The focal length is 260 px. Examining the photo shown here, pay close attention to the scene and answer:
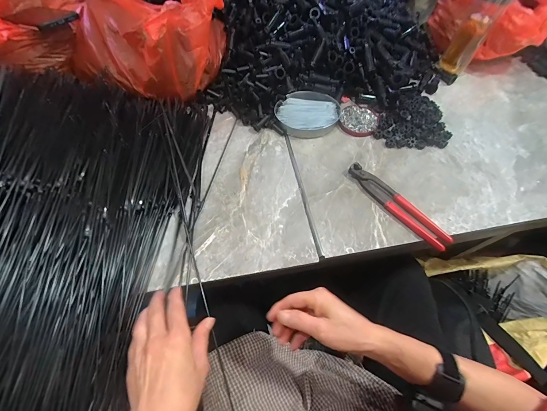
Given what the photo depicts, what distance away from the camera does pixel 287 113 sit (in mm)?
539

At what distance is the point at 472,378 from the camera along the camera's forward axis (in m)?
0.31

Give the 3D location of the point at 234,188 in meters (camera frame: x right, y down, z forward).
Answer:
(-0.070, -0.030, 0.472)

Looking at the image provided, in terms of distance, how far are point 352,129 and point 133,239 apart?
0.46 m

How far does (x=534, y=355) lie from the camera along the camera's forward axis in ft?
1.86

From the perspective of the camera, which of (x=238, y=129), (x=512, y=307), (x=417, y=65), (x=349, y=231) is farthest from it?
(x=512, y=307)

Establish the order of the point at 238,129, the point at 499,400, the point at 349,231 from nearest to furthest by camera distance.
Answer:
the point at 499,400 < the point at 349,231 < the point at 238,129

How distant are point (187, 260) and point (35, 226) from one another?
0.684 ft

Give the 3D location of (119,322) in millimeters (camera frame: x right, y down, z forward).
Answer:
(-203, 155, 349)

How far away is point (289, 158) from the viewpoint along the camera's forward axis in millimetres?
511

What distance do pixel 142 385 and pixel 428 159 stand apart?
567 mm

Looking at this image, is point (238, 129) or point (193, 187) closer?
point (193, 187)

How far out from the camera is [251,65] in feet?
1.85

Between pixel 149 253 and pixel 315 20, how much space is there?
0.58 m

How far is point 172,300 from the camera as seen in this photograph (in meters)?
0.33

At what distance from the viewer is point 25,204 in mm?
371

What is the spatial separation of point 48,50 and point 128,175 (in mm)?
333

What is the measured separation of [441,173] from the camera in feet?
1.62

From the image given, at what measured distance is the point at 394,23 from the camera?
0.64 meters

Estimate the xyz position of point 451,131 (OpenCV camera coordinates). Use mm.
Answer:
(364, -152, 542)

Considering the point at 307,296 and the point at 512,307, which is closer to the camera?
the point at 307,296

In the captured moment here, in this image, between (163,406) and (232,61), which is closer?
(163,406)

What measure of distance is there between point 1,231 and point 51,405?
0.23 metres
